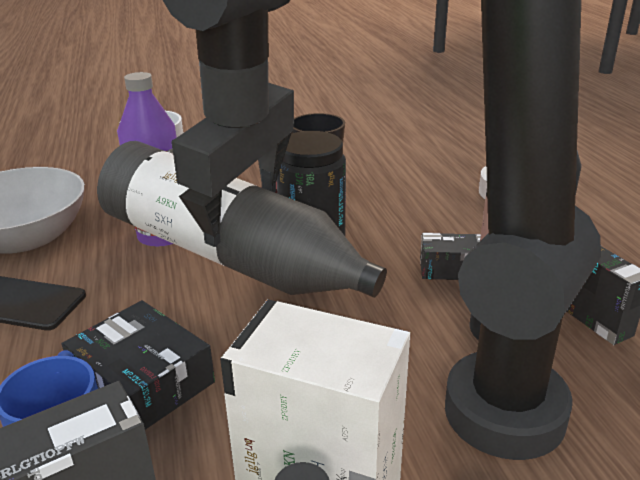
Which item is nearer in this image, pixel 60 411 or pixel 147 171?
pixel 60 411

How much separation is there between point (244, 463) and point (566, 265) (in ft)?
0.823

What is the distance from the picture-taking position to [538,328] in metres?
0.452

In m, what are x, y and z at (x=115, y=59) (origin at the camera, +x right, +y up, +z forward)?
(-0.489, 0.432, 1.558)

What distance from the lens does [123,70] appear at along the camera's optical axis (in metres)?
1.478

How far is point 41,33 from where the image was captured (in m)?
1.799

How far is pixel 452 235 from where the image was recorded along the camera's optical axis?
0.753 m

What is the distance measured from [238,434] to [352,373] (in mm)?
94

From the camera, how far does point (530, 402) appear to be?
0.516 metres

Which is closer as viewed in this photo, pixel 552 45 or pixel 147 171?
pixel 552 45

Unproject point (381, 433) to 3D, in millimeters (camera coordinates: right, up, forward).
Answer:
(35, -110, 371)

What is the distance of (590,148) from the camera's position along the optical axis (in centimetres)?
105.4

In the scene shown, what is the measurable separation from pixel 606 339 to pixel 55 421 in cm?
52.0

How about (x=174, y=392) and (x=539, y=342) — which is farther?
(x=174, y=392)

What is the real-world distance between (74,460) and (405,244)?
544mm

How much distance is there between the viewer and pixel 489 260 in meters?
0.452

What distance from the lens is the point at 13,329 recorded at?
677 mm
